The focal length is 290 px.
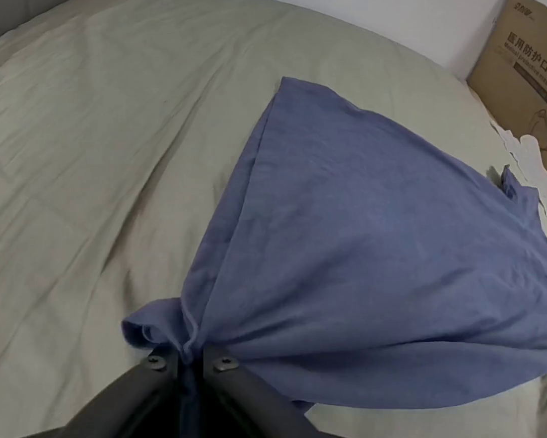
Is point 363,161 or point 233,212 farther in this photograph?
point 363,161

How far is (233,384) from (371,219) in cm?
21.8

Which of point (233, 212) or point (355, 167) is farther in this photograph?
point (355, 167)

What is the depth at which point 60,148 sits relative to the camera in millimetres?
214

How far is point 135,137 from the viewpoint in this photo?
0.248 metres

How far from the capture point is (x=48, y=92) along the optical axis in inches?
10.03

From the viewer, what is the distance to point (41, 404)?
106mm

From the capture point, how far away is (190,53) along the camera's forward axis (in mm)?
378

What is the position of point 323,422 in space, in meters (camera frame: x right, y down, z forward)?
(0.042, 0.131, 0.159)

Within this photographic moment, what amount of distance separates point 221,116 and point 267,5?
25.02 inches

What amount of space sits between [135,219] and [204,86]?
21.3 centimetres

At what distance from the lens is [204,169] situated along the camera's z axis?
0.818 ft

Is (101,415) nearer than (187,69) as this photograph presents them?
Yes

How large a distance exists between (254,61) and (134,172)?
0.293m

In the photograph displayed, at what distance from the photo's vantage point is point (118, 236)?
187 millimetres

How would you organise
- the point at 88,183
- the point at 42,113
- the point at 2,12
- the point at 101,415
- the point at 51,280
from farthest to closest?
the point at 2,12 → the point at 42,113 → the point at 88,183 → the point at 51,280 → the point at 101,415

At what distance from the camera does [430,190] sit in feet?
1.072

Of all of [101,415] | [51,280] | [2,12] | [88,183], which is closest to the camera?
[101,415]

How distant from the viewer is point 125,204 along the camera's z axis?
20.4cm

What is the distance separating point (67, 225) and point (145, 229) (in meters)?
0.063

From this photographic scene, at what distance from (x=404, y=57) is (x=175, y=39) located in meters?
0.695

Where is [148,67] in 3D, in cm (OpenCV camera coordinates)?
(-16.0, -21.2, 33.0)

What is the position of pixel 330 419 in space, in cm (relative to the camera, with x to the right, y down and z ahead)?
(4.7, 13.1, 16.2)
